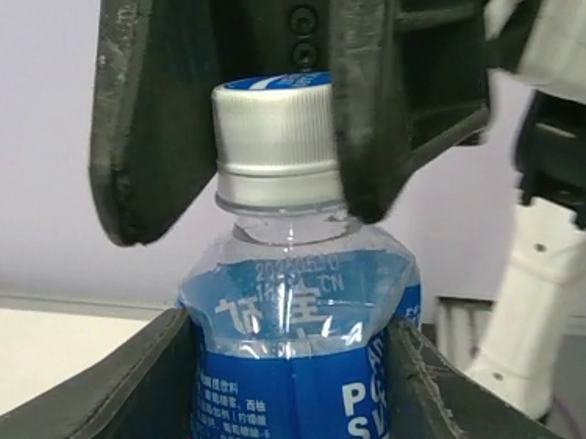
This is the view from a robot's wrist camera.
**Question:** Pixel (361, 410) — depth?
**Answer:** ~124 millimetres

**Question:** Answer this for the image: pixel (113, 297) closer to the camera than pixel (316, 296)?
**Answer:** Nope

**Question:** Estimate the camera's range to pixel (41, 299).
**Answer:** ~986 millimetres

